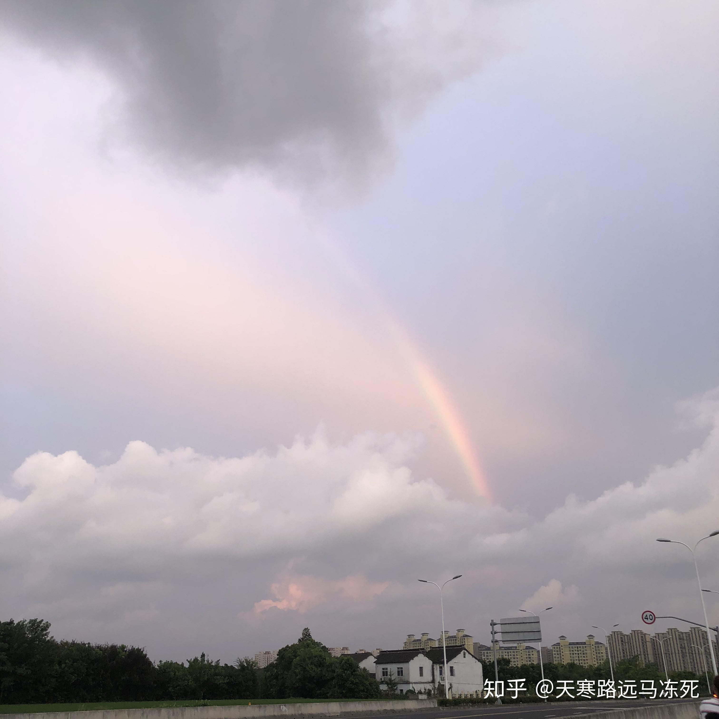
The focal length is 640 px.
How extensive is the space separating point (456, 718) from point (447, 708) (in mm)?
22809

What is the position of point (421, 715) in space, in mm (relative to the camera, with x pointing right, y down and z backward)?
(3343, 19279, -34906)

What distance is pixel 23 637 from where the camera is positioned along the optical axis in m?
46.8

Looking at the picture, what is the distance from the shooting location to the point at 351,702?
133 ft

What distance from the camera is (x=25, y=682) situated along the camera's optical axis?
1821 inches

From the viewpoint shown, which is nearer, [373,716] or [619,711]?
[619,711]

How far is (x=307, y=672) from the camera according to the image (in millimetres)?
69875

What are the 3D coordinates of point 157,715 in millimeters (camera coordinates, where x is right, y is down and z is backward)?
(-8750, 15416, -27875)

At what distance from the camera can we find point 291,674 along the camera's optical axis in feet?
234

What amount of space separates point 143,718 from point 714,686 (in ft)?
83.5

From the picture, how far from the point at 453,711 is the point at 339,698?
25.8 meters

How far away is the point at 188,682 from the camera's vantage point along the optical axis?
60.5 metres

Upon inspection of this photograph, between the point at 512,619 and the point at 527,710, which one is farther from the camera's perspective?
the point at 512,619

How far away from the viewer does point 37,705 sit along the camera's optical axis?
103ft

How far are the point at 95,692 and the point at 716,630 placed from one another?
50603 millimetres

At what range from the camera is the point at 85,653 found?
54.0 m

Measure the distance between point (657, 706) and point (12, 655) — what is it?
42399 millimetres

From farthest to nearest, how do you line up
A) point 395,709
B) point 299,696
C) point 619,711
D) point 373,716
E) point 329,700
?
1. point 299,696
2. point 329,700
3. point 395,709
4. point 373,716
5. point 619,711

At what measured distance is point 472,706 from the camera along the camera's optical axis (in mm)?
53031

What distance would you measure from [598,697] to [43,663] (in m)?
49.7

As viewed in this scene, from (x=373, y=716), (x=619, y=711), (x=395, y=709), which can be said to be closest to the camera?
(x=619, y=711)

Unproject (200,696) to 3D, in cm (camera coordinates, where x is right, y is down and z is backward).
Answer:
(-1489, 3149, -6019)

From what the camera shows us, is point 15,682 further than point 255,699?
No
